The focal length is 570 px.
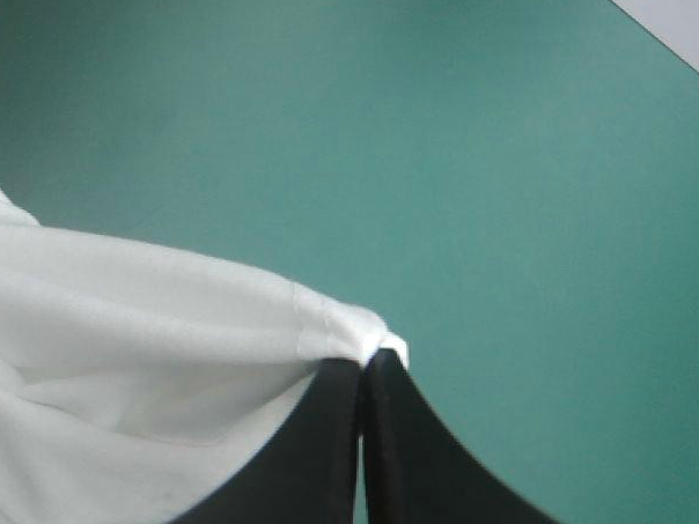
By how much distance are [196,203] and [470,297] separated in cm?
15.8

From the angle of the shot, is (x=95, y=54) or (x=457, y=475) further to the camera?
(x=95, y=54)

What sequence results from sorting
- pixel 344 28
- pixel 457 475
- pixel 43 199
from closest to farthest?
pixel 457 475 < pixel 43 199 < pixel 344 28

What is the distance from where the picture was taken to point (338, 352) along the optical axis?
117 mm

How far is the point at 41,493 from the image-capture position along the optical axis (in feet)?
0.658

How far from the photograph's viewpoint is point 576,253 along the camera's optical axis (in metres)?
0.360

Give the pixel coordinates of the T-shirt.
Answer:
(161,336)

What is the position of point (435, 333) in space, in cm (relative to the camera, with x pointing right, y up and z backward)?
(4.7, -3.9, -31.0)

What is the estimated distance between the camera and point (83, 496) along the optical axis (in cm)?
20.0

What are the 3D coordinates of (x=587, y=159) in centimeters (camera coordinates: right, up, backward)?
(15.8, 6.9, -37.8)

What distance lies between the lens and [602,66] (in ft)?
1.308

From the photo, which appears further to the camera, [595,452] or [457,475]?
[595,452]

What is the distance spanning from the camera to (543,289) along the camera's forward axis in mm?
344

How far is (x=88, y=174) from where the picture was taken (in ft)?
0.831

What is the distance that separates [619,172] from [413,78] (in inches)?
6.38

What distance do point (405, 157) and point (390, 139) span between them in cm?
1.4

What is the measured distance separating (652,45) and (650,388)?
250 mm

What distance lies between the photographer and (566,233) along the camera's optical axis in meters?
0.360
